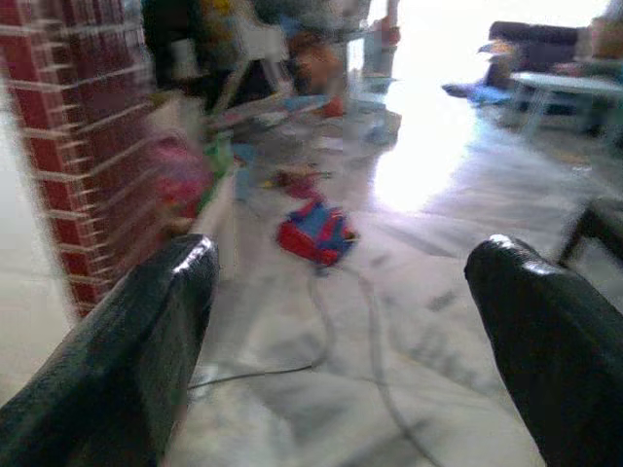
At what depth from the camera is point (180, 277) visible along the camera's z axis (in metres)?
0.074

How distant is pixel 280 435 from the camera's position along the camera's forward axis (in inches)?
34.26

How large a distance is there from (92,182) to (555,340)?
0.503 meters

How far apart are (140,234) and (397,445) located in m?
0.696

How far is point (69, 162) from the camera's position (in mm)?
450

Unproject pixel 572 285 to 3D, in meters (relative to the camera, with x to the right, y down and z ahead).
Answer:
(0.047, 0.010, 0.071)

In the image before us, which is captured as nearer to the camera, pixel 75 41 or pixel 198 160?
pixel 75 41

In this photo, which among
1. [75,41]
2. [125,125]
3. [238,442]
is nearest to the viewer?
[75,41]

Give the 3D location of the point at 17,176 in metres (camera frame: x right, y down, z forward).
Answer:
(-0.360, -0.065, 0.483)

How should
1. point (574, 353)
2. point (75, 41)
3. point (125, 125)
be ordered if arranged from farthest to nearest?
point (125, 125) → point (75, 41) → point (574, 353)

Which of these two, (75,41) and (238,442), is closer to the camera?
(75,41)

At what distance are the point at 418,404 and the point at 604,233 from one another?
61.3 cm

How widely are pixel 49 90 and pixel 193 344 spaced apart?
0.443 meters

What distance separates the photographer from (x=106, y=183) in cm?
49.0

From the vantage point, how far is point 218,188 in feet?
3.273

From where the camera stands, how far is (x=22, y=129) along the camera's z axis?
43.5cm

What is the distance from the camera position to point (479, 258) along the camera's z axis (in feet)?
0.319

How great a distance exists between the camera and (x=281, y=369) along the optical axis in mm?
1005

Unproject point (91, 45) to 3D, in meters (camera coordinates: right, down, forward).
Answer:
(-0.237, -0.200, 0.427)

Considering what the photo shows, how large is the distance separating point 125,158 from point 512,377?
0.545 meters

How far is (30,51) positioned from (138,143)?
178 mm

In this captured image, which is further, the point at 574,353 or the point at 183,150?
the point at 183,150

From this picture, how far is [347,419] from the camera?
0.903 metres
